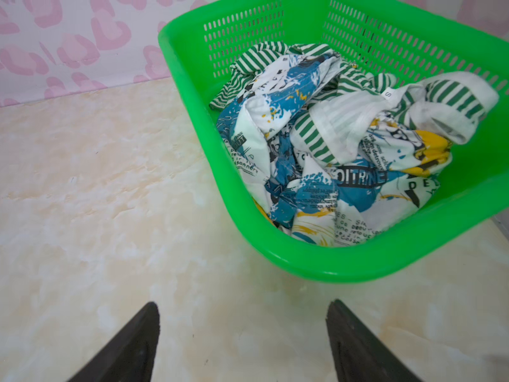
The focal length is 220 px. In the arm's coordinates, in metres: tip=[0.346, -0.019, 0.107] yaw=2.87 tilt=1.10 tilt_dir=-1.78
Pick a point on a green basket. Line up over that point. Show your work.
Green basket: pixel (399, 40)
Going straight down, the gripper lands at: (255, 333)
Error right in the picture ≈ 0.175 m
Error up in the picture ≈ 0.246 m
Picture right, in the arm's axes = (cos(yaw), sin(yaw)) = (cos(2.87), sin(2.87)) = (-0.963, 0.268)
Picture up, in the arm's axes = (-sin(yaw), cos(yaw)) = (-0.268, -0.963)
Move = error right × picture right + error up × picture up = 0.175 × (-0.963, 0.268) + 0.246 × (-0.268, -0.963) = (-0.234, -0.190) m
New position = tip + move = (0.346, -0.019) + (-0.234, -0.190) = (0.112, -0.209) m
Length of the move = √((-0.234)² + (-0.190)²) = 0.301 m
Lined up before the move (within 0.02 m)? 0.301 ≥ 0.02, so no
